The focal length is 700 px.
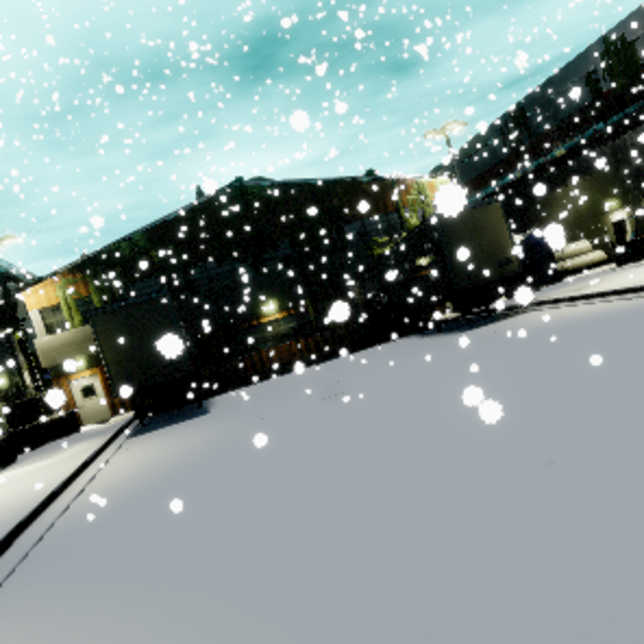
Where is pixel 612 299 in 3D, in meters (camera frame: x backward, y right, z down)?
(-19.77, 8.33, -0.58)

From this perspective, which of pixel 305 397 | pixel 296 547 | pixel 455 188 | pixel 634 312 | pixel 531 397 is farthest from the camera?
pixel 305 397

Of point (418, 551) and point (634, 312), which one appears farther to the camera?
point (634, 312)

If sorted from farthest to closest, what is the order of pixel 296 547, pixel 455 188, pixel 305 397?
pixel 305 397
pixel 296 547
pixel 455 188

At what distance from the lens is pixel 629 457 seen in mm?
5958

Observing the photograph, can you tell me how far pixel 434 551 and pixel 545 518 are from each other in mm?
885

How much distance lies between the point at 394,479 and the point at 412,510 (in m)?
1.30

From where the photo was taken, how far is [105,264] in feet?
122

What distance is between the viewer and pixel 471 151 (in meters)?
52.7

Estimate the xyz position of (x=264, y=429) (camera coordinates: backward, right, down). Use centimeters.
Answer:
(-1492, -123, 238)

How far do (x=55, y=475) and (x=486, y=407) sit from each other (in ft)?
46.2

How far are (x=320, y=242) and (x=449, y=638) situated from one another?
3599cm

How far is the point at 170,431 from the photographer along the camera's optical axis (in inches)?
808

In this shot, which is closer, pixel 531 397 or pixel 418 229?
pixel 531 397

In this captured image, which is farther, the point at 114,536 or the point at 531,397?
the point at 531,397

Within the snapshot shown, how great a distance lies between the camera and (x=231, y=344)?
126 ft

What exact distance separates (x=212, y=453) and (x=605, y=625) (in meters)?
11.0

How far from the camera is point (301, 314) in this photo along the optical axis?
128ft

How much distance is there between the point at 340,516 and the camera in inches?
269

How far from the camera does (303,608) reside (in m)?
4.85

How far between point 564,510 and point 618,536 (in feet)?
2.51

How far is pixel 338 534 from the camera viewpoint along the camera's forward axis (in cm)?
630

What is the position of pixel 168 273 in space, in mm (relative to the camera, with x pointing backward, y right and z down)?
(-37791, -8104, -2420)
